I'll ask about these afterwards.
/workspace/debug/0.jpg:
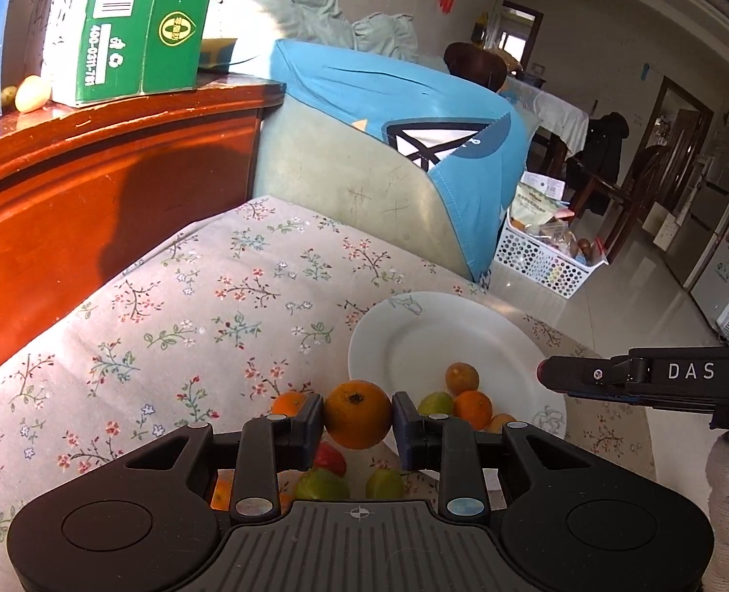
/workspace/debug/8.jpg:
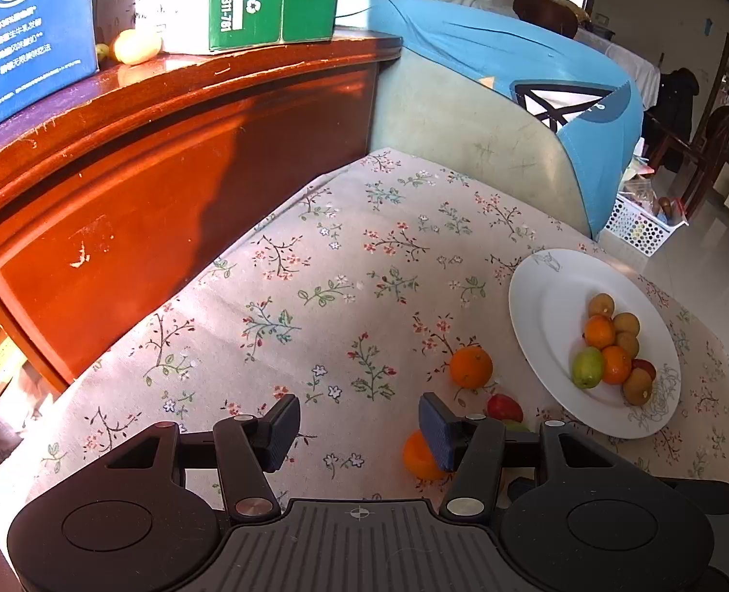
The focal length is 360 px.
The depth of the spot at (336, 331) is 0.265 meters.
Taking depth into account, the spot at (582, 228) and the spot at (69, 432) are 0.548 meters apart.
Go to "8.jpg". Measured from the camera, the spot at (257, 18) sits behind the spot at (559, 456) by 0.116 meters.
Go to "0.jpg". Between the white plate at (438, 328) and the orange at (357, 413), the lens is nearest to the orange.
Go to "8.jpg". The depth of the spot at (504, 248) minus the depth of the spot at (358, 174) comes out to -0.058 meters.
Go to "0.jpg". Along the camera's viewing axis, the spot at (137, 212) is 0.297 meters out.
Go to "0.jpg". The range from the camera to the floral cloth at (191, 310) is 0.294 meters.
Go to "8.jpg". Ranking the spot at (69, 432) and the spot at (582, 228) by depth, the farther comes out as the spot at (582, 228).
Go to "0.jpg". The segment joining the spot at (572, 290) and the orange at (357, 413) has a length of 1.326 meters.
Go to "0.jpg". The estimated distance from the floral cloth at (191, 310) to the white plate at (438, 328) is 0.229 meters.
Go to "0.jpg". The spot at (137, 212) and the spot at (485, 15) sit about 3.371 meters from each other.
